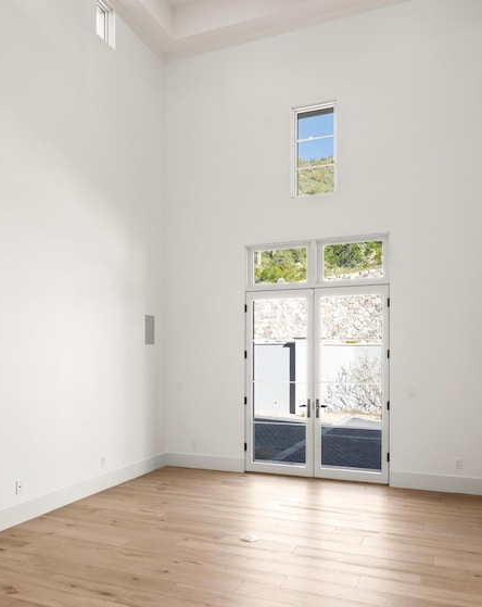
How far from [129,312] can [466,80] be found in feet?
16.0

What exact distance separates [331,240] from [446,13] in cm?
303

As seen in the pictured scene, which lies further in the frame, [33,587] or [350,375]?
[350,375]

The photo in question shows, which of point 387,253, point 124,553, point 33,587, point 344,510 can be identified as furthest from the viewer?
point 387,253

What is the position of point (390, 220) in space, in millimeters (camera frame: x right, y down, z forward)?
(1796, -1001, 7071)

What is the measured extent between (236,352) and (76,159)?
3224 millimetres

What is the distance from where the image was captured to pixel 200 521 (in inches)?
215

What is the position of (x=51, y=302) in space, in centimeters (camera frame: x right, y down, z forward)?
(-191, -1, 584)

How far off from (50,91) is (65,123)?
366 mm

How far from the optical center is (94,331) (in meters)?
6.57

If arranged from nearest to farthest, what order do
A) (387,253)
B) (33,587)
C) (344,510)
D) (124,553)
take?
(33,587) < (124,553) < (344,510) < (387,253)

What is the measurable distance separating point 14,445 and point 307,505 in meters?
2.93

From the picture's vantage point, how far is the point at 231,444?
7.79m

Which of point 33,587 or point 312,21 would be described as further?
point 312,21

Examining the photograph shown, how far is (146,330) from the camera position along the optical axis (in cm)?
768

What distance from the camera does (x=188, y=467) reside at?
7974 millimetres

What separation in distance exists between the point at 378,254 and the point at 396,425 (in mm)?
2030

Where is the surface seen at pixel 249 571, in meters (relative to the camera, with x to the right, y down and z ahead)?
(0.05, 1.87, 4.25)

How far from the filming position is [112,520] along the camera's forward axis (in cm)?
549

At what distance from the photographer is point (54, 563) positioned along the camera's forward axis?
14.3 ft

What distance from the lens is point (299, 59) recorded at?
7.61 m

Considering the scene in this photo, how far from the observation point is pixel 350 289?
736 centimetres

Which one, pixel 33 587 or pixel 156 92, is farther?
pixel 156 92
